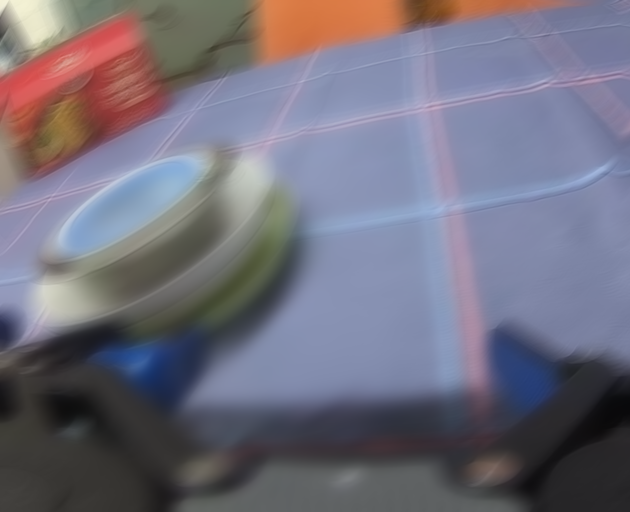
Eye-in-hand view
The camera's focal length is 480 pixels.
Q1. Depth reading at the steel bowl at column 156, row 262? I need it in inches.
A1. 10 inches.

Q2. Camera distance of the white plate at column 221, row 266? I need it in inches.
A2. 10 inches.

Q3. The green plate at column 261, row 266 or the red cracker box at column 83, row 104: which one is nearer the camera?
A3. The green plate.

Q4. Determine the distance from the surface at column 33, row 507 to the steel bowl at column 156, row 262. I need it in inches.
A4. 8 inches.

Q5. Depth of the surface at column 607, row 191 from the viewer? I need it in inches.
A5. 10 inches.

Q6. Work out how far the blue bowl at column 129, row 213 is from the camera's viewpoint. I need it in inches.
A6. 13 inches.

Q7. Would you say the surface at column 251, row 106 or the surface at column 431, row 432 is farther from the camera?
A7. The surface at column 251, row 106.

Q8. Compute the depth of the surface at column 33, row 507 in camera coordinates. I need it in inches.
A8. 2 inches.

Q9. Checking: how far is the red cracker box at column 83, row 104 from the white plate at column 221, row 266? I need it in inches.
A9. 20 inches.

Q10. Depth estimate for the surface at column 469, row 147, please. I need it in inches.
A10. 13 inches.

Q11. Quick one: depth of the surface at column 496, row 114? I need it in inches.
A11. 14 inches.

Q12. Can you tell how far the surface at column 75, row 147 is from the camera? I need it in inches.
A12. 25 inches.

